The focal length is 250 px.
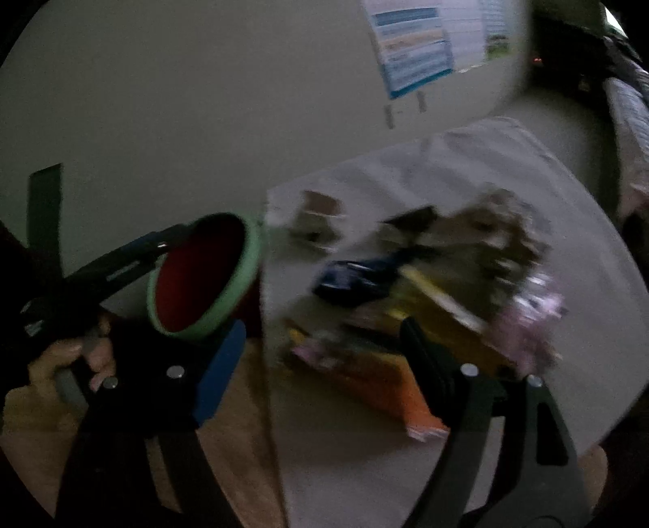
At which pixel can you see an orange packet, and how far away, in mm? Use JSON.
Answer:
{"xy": [390, 386], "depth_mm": 168}

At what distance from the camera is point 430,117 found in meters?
0.765

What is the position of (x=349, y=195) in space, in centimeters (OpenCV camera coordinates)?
(4.2, -9.2, 37.5)

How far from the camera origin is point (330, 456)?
0.187m

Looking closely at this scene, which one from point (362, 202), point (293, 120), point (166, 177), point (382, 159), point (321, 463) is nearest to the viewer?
point (321, 463)

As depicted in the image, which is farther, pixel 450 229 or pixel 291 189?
pixel 291 189

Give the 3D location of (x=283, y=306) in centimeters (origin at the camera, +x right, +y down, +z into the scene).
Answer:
(-4.9, 6.3, 30.3)

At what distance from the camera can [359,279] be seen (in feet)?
0.795

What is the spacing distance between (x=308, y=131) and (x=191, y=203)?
1.085ft

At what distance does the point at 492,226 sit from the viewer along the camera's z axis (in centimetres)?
16.8

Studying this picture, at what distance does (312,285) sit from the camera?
0.306m

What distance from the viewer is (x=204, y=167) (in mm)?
480

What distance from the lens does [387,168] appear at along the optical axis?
38.1 centimetres

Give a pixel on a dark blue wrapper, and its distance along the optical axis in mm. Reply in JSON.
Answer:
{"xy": [353, 278], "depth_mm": 242}

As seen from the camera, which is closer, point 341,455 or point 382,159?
point 341,455

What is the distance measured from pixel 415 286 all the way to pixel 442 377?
0.116m

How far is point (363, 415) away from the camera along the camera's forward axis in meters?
0.204

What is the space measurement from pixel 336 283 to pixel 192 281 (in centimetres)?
36.3

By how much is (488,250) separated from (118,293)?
0.748 m
